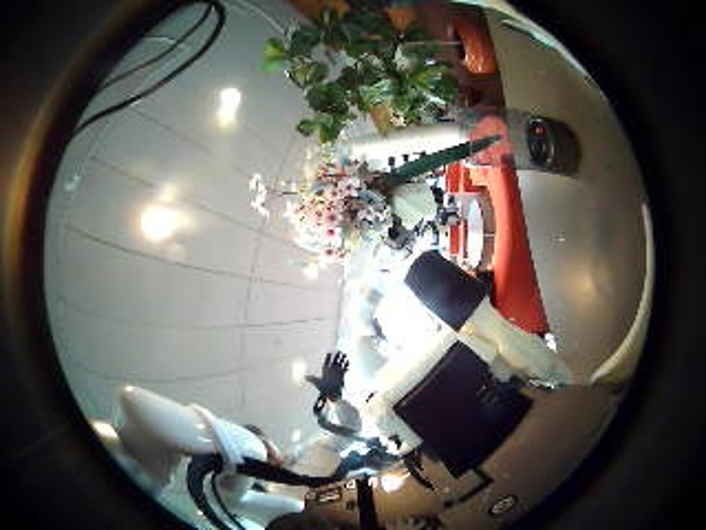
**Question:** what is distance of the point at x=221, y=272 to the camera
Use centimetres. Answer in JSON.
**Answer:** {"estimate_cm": 157.9}

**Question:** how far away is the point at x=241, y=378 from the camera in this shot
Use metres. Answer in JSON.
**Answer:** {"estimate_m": 1.620}

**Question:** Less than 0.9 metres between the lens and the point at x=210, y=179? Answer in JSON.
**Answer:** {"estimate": false}

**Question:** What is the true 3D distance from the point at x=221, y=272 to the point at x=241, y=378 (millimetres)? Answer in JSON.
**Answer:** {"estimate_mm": 1377}

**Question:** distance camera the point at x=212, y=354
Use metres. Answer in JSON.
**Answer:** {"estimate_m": 1.360}

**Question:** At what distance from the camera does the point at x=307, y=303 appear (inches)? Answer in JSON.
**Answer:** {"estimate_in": 114.8}

